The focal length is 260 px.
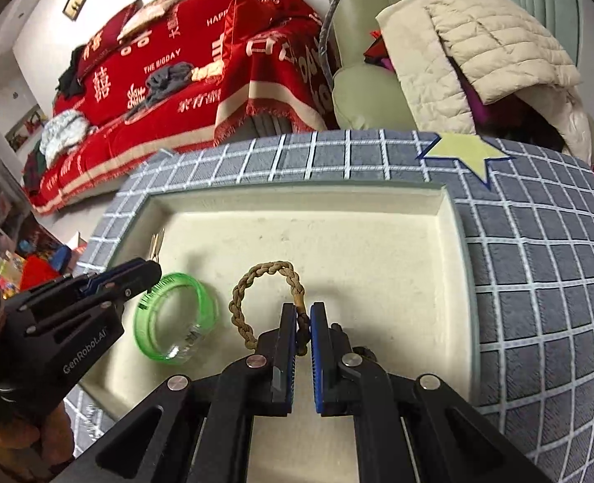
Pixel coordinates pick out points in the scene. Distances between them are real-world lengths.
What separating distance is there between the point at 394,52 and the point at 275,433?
688 millimetres

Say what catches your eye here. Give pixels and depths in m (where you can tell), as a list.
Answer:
- tray [299, 196]: 0.211 m
- grey checked cloth [556, 296]
- green bangle [175, 317]
- braided brown bracelet [262, 283]

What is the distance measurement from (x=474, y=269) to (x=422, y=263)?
43 mm

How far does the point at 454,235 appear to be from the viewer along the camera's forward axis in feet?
0.49

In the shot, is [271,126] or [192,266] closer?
[192,266]

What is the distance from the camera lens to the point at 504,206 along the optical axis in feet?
0.59

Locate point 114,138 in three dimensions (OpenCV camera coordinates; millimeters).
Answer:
(-931, -531, 978)

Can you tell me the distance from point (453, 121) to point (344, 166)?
303 millimetres

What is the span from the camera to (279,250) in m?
0.20

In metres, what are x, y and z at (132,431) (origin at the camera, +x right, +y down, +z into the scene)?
(-0.041, 0.046, 0.040)

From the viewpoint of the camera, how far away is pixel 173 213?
0.27 meters

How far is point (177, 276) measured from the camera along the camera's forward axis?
194 mm

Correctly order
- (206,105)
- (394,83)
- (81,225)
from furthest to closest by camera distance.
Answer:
(81,225), (206,105), (394,83)

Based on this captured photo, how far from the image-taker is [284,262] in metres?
0.15

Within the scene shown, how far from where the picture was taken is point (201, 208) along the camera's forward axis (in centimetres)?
24.9

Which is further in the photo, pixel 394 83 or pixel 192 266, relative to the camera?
pixel 394 83

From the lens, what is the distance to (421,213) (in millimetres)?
192

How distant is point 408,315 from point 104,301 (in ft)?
0.62
